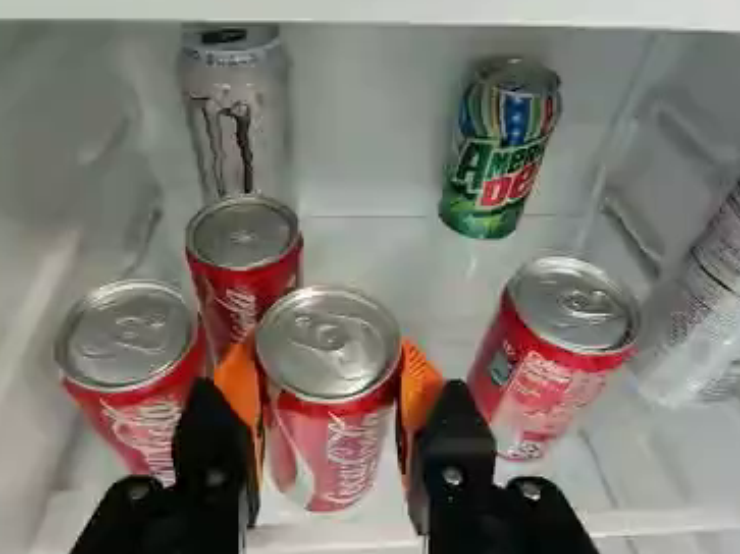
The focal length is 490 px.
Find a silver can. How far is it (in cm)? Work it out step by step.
Pixel: (233, 64)
Edge pixels: (189, 114), (289, 111)
Span in the image = sqrt((289 - 189)^2 + (114 - 111)^2) = 100 px
Physical span ≈ 5.7 cm
Distance from the camera = focal length * physical span / span in the image = 490 * 5.7 / 100 = 27.9 cm
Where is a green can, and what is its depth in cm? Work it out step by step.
Pixel: (508, 111)
Edge pixels: (461, 233), (528, 60)
Span in the image = sqrt((528 - 461)^2 + (233 - 60)^2) = 186 px
Physical span ≈ 12.5 cm
Distance from the camera = focal length * physical span / span in the image = 490 * 12.5 / 186 = 32.9 cm
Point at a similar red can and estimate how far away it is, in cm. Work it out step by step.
Pixel: (563, 328)
Edge pixels: (494, 318), (596, 396)
Span in the image = sqrt((596 - 494)^2 + (396 - 318)^2) = 128 px
Physical span ≈ 5.4 cm
Distance from the camera = focal length * physical span / span in the image = 490 * 5.4 / 128 = 20.7 cm
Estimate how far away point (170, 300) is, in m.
0.205
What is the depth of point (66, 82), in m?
0.257
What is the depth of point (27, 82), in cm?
22.3
